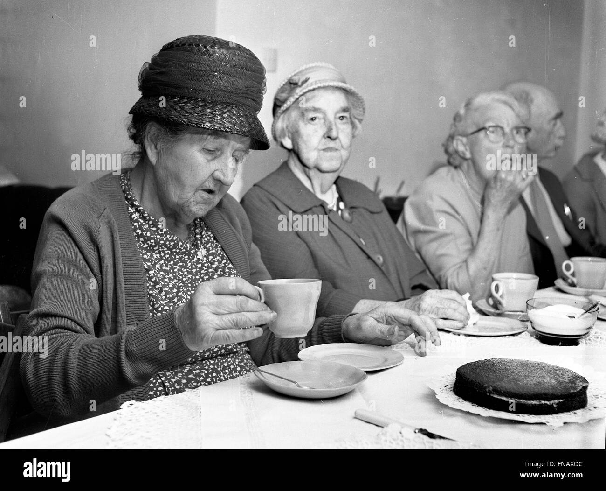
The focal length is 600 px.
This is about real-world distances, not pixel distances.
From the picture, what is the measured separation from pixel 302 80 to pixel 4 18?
101 cm

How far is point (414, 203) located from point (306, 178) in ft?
2.50

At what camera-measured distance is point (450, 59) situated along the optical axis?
3012mm

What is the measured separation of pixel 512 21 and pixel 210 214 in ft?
7.30

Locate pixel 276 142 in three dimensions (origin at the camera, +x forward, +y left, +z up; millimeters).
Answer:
(2348, 105, 402)

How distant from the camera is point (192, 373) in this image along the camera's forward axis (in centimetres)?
143

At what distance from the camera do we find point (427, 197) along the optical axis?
2.86 meters

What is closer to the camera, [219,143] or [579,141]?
[219,143]

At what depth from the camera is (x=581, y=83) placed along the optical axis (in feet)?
11.6

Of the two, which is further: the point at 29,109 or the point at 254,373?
the point at 29,109

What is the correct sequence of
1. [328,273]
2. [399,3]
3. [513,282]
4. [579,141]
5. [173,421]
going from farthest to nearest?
[579,141] > [399,3] > [328,273] > [513,282] > [173,421]

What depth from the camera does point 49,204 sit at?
2.15 m

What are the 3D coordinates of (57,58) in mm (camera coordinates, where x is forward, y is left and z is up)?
(1892, 775, 588)

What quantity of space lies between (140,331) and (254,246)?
69 centimetres

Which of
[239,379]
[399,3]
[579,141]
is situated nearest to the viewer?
[239,379]

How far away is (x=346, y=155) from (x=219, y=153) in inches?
38.8

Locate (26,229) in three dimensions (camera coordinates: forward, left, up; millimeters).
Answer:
(2053, 945, 53)

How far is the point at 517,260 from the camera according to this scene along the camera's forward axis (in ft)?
9.78

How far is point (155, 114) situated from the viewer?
1431mm

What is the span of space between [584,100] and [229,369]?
2.98 meters

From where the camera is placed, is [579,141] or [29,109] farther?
[579,141]

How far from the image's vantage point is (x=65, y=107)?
1.94 metres

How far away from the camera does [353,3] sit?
7.61 ft
